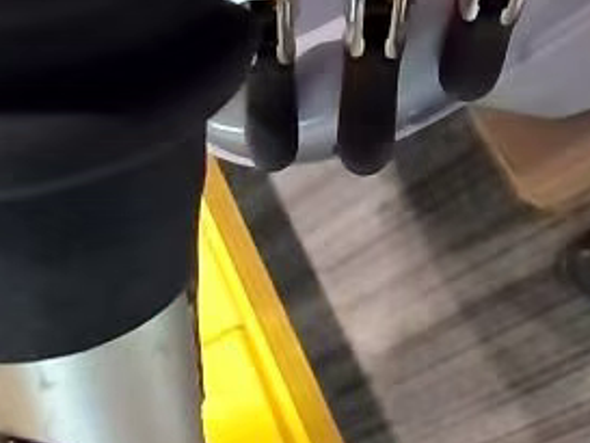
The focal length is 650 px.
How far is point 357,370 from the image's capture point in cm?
66.5

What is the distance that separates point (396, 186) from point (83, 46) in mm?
614

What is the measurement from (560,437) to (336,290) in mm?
241

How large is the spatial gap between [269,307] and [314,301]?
0.135m

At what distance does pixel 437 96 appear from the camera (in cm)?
17.1

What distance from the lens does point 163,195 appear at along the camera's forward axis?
0.218 ft

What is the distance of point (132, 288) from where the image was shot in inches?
2.71

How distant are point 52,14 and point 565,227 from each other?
0.588 meters

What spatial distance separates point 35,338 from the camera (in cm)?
6.8

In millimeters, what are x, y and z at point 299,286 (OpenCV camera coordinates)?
(6, 68, 699)

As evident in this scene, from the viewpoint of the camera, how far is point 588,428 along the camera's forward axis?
56.5cm

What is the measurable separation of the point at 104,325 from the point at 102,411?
0.011 metres

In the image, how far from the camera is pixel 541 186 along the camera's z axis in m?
0.430

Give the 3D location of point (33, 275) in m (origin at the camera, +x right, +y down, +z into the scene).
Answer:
(-0.025, 0.005, 0.063)

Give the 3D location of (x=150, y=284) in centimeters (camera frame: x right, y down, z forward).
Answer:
(-1.6, 0.7, 7.0)

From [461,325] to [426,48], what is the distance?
49.0 centimetres

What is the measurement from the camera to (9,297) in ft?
0.211

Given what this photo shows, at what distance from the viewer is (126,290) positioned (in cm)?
6.8
